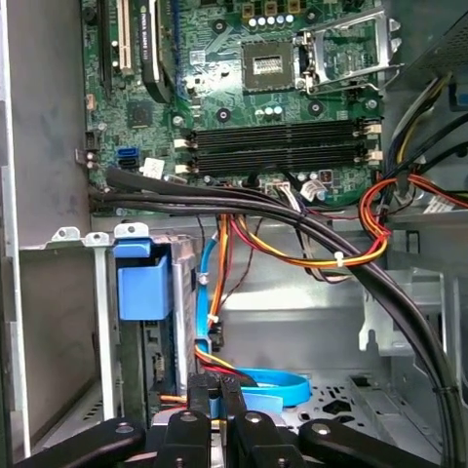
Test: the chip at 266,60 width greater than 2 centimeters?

yep

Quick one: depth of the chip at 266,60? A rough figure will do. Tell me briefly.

Maybe 32 centimeters.

